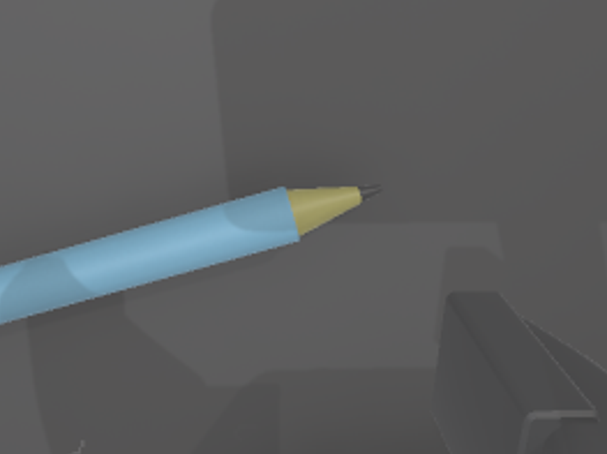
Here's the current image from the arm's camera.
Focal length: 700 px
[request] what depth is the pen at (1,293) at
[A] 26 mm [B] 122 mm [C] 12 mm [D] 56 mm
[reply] B
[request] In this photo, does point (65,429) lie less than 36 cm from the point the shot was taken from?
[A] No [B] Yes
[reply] B
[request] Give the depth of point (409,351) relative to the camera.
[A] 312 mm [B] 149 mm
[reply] B
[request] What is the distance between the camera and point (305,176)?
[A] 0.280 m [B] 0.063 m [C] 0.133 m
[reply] C
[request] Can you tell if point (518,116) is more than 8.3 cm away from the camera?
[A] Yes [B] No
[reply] A
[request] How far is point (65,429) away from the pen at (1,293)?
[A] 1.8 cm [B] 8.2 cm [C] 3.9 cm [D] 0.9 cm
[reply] C
